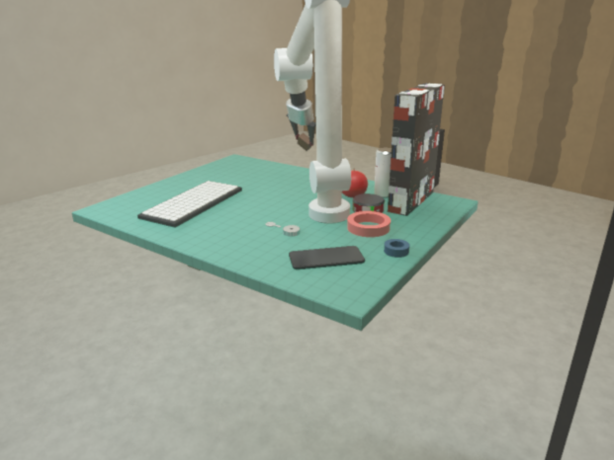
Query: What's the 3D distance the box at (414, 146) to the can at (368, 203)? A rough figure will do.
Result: 0.2 m
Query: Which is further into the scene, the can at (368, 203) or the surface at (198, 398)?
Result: the surface at (198, 398)
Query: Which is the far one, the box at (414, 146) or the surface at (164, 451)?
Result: the surface at (164, 451)
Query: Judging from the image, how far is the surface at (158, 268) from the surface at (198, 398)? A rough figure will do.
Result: 1.1 m
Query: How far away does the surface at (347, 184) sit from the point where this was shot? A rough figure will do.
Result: 1.2 m
